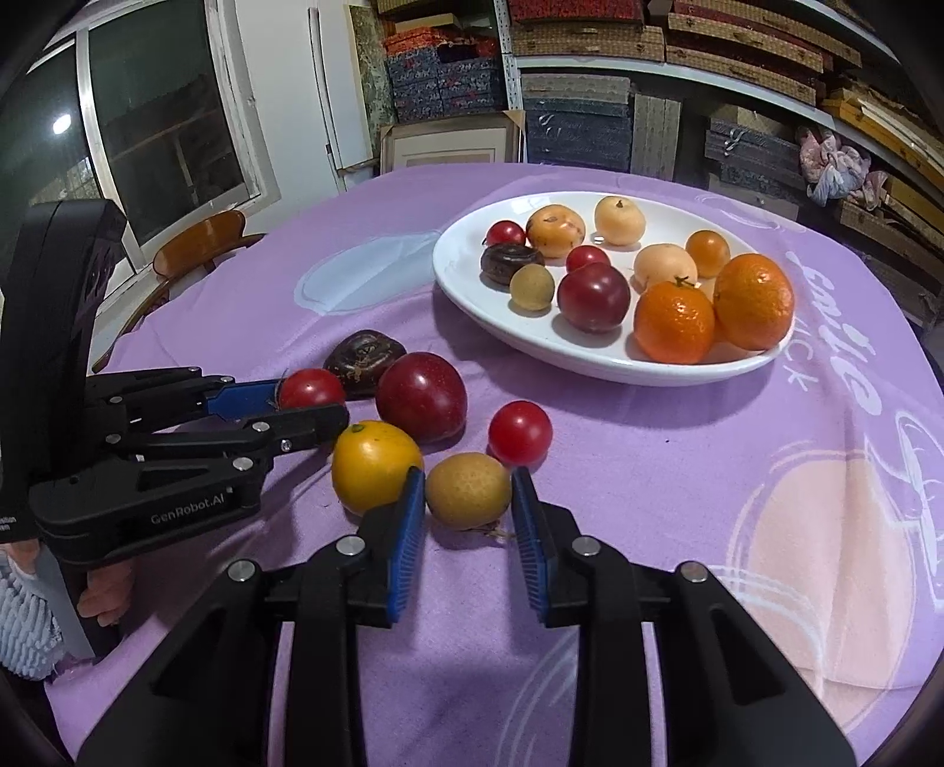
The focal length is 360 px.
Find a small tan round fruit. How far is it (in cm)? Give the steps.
Location: (466, 488)
Edges: (464, 453), (472, 528)
Apparent size = √((472 - 464)² + (528 - 453)²) = 75 px
True size ≈ 2.5 cm
Depth = focal length · true size / apparent size = 360 · 2.5 / 75 = 12.0 cm
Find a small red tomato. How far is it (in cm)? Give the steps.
Location: (519, 429)
Edges: (488, 433), (552, 433)
Apparent size = 552 - 488 = 64 px
True size ≈ 2.6 cm
Depth = focal length · true size / apparent size = 360 · 2.6 / 64 = 14.6 cm
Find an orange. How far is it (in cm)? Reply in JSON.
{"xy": [752, 288], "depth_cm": 12.4}
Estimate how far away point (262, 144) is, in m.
0.97
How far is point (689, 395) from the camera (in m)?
0.17
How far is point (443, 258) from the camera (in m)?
0.23
